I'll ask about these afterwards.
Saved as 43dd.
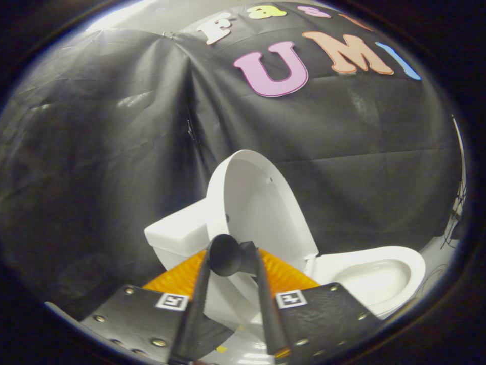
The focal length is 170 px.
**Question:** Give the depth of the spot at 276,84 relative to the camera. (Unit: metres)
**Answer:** 0.590 meters.

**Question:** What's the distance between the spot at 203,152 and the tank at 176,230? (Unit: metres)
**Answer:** 0.567 meters.

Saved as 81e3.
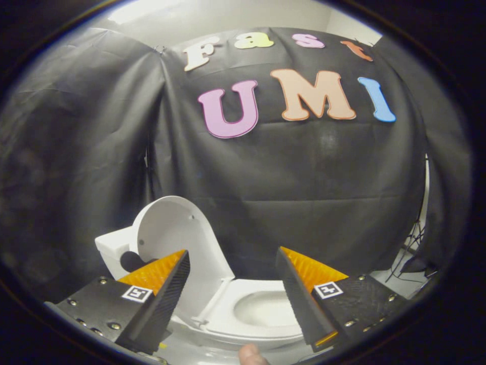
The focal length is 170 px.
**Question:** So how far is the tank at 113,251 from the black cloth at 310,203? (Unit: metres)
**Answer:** 0.696 meters.

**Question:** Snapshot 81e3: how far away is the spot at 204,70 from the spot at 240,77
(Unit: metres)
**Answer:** 0.259 meters.

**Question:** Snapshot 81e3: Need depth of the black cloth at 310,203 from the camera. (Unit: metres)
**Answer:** 0.661 meters.

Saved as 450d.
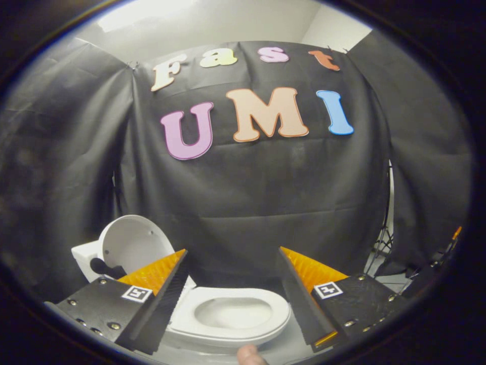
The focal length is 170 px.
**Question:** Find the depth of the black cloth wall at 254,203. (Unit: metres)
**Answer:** 0.740 meters.

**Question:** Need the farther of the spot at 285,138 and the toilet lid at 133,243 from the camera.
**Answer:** The spot at 285,138.

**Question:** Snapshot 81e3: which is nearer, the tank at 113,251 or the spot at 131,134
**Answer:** The tank at 113,251.

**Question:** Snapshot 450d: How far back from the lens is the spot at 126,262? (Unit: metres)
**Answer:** 0.342 meters.

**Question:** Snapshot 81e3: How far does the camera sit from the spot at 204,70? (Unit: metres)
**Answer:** 0.755 meters.

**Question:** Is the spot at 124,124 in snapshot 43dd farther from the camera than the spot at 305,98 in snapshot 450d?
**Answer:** No.

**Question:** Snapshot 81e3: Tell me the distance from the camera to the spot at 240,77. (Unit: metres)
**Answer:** 0.705 meters.

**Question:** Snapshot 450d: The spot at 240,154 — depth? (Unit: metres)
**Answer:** 0.754 meters.

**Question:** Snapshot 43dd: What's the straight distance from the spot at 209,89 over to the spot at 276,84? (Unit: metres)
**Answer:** 0.330 meters.

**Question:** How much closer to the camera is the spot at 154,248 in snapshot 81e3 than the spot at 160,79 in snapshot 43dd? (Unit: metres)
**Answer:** 0.246 meters.

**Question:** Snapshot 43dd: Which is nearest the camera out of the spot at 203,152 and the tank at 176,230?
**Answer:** The tank at 176,230.

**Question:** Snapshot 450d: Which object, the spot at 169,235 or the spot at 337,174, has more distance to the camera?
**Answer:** The spot at 169,235.

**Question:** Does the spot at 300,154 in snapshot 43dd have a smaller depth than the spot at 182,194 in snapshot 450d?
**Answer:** Yes.

